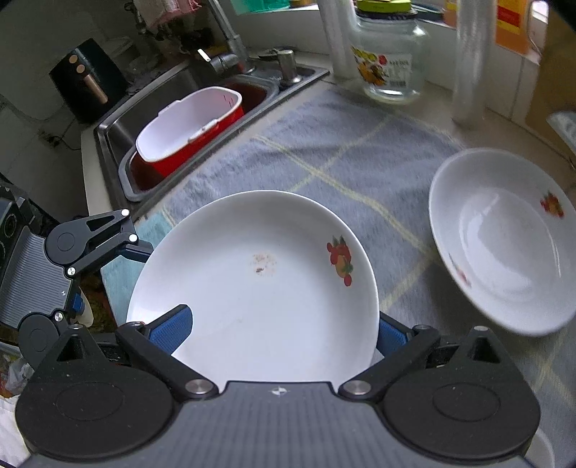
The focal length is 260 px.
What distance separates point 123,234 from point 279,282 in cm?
13.9

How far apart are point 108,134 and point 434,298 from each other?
0.883 meters

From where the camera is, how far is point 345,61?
1.123 feet

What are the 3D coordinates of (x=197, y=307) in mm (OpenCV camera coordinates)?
(-58, 42, 181)

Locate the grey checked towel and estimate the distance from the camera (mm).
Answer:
(342, 151), 281 mm

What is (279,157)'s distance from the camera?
11.95 inches

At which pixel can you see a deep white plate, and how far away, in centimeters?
(504, 245), 17.7 centimeters

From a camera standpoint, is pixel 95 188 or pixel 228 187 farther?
pixel 95 188

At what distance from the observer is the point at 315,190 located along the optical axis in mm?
265

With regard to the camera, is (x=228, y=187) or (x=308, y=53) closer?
(x=228, y=187)

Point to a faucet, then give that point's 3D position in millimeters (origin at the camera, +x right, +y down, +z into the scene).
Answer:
(230, 47), at (-100, -420, 436)

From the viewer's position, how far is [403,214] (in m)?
0.221

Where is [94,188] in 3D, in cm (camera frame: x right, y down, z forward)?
(-36.7, -12.2, 43.4)

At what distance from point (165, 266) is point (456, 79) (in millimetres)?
376

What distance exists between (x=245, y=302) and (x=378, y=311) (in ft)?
0.291

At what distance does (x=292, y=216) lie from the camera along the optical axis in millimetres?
169

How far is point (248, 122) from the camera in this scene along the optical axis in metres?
0.358

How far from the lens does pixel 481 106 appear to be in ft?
0.732

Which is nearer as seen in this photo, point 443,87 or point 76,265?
point 76,265

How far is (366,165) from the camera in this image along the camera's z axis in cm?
26.1
